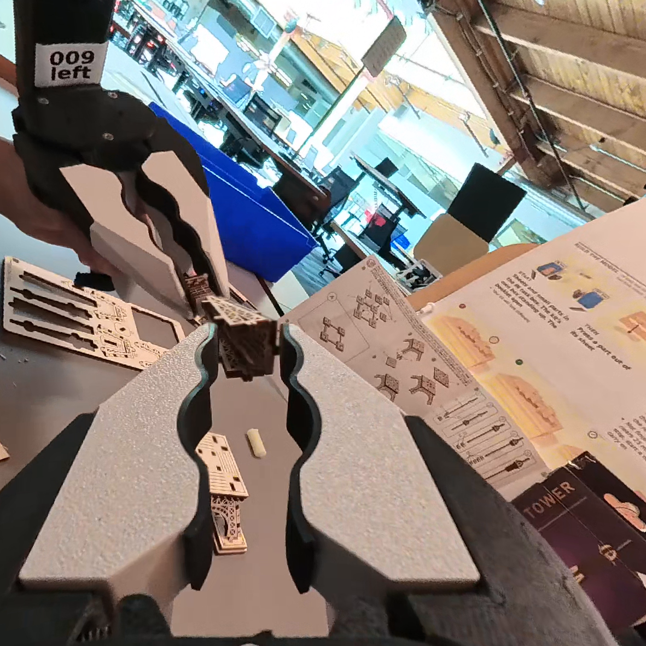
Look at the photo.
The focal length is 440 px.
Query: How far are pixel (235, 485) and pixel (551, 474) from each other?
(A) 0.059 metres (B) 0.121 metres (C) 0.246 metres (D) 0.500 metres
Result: C
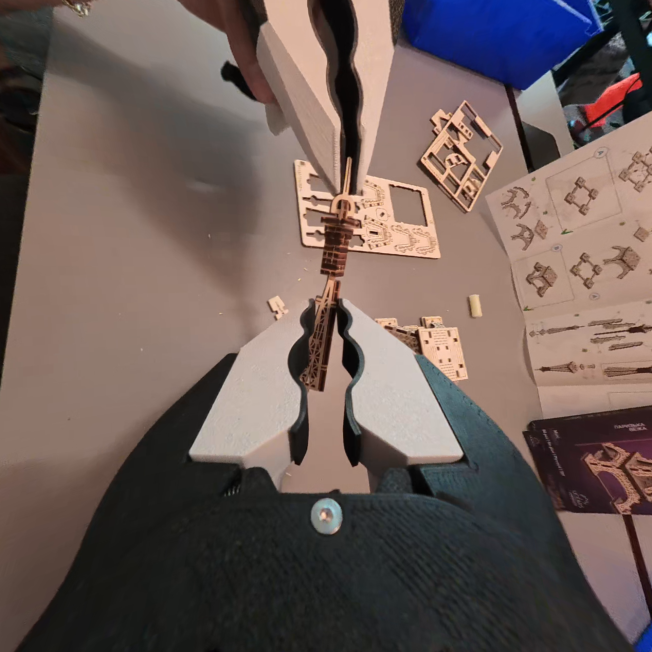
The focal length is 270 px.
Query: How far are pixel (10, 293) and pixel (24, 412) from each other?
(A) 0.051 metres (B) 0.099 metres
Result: B
